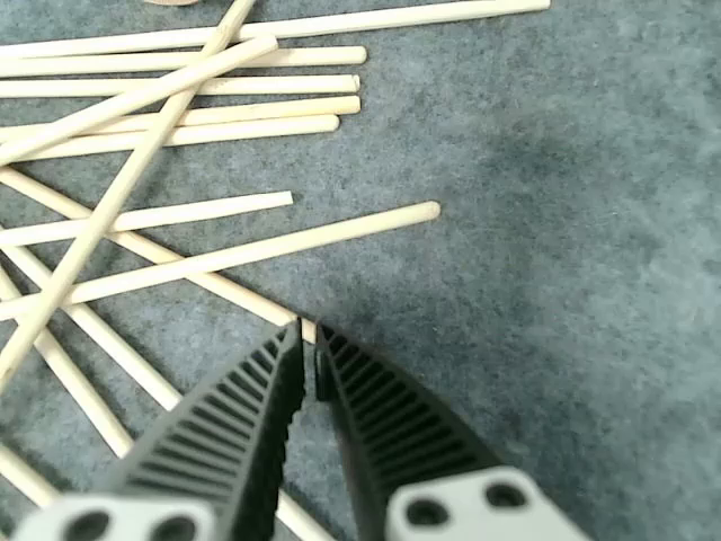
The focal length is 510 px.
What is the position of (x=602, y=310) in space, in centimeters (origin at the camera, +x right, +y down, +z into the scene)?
(7.2, 1.1, 15.2)

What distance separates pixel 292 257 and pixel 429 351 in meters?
0.05

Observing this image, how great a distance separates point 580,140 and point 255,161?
0.346 ft

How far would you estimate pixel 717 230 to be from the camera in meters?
0.15

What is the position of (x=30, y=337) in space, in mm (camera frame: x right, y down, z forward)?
(-99, 19, 154)

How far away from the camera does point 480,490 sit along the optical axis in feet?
0.25

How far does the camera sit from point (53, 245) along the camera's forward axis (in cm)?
16.5

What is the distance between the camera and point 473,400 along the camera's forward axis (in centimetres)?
15.0

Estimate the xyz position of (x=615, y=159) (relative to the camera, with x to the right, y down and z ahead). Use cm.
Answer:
(8.1, -3.6, 16.1)

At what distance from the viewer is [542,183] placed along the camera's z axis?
16.1 centimetres

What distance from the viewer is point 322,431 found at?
151 mm

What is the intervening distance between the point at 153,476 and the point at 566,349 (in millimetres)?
117

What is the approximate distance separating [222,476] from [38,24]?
0.610 feet

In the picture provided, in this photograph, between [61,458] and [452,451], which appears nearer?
[452,451]

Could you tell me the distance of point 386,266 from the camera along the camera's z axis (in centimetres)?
15.9

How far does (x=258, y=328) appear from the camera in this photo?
0.16m

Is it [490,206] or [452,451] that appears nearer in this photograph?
[452,451]

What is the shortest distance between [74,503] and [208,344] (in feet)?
0.28

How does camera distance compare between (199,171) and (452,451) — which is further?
(199,171)

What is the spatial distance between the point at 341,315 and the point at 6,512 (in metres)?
0.12

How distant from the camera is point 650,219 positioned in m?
0.16
